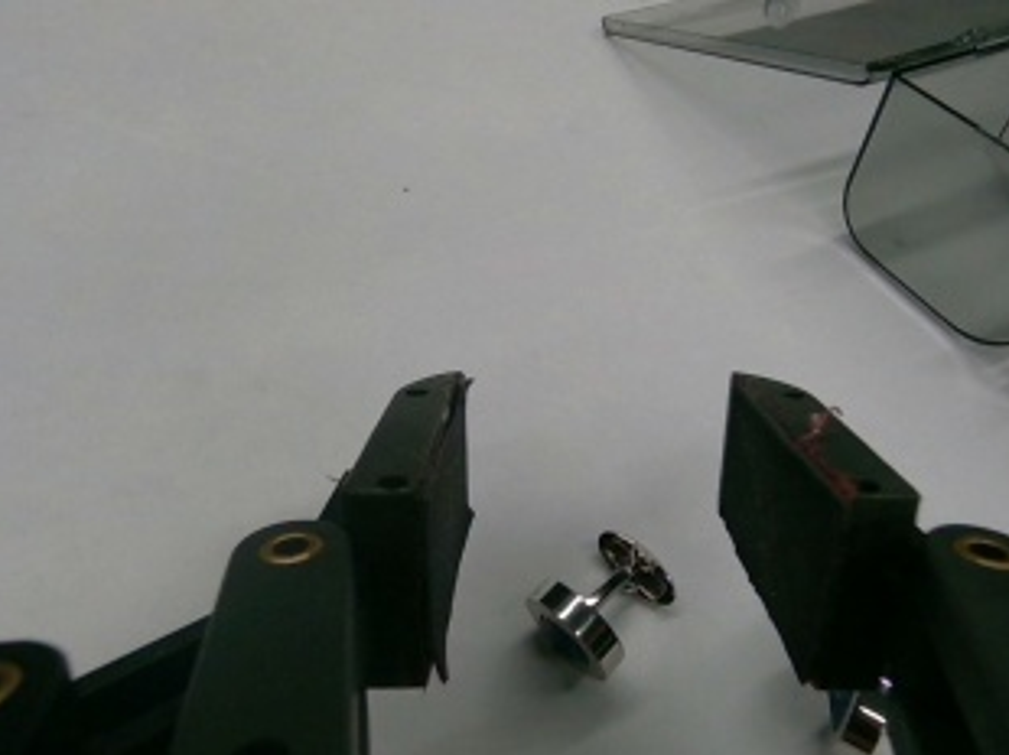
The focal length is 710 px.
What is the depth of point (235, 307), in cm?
17.0
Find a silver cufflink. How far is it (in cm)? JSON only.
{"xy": [574, 629], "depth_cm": 10.9}
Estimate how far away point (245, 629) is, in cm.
5.8
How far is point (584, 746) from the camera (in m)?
0.11
